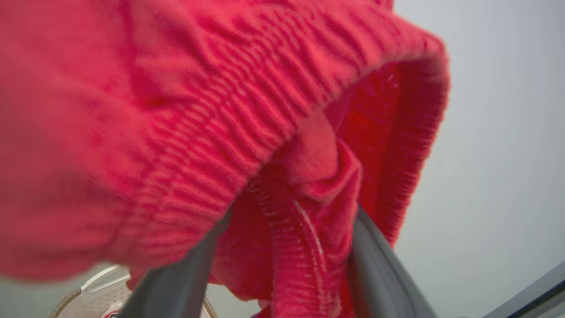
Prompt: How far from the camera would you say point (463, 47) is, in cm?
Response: ~46.3cm

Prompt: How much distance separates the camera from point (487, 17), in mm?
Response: ~430mm

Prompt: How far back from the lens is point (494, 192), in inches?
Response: ~18.5in

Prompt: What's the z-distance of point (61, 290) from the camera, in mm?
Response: ~352mm

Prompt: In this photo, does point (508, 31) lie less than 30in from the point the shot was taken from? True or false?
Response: True

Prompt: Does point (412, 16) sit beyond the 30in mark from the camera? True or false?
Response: False

